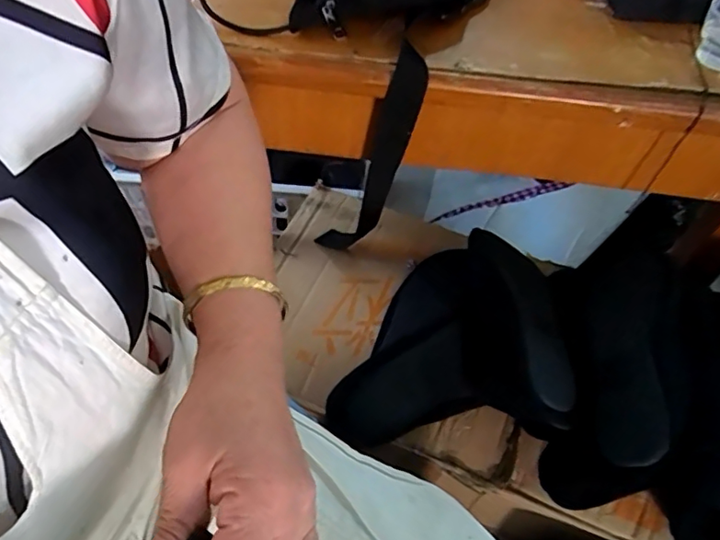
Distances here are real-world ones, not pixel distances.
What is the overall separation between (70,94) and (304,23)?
1.120ft

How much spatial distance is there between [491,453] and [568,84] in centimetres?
36.6

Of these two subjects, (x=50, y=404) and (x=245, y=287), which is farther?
(x=245, y=287)

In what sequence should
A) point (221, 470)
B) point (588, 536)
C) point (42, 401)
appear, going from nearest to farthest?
point (42, 401)
point (221, 470)
point (588, 536)

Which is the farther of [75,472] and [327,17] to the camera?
[327,17]

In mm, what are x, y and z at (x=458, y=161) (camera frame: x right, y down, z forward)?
(99, -109, 577)

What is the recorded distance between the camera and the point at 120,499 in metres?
0.30

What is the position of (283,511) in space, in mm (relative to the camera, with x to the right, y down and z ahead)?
(-33, 105, 232)

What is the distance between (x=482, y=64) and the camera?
0.49 metres

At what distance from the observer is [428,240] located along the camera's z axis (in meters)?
0.72

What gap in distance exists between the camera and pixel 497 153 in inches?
21.97

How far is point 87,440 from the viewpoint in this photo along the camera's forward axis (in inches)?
9.35

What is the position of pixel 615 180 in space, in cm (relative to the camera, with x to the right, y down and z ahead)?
(25.7, -8.8, 57.6)

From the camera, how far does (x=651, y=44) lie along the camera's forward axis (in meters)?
0.52

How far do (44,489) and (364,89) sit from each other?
15.66 inches

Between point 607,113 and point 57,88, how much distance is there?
0.44m

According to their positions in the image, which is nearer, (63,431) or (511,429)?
(63,431)

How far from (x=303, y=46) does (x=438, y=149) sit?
0.16 metres

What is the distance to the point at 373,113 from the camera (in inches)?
20.46

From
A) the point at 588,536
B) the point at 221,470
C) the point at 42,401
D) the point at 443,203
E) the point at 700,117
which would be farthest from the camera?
the point at 443,203

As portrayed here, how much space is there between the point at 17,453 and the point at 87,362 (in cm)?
4.1

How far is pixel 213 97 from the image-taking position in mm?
329

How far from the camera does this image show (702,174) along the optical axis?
548 mm
